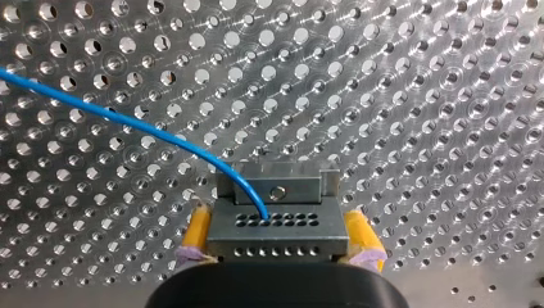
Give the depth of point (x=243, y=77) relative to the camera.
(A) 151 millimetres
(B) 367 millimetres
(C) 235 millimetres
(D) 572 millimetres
C
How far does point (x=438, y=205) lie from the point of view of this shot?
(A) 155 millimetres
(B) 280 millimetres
B
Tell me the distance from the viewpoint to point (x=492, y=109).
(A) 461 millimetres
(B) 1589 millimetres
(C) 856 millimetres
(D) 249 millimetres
D
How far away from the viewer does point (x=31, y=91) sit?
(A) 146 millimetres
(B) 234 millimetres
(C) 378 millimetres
B
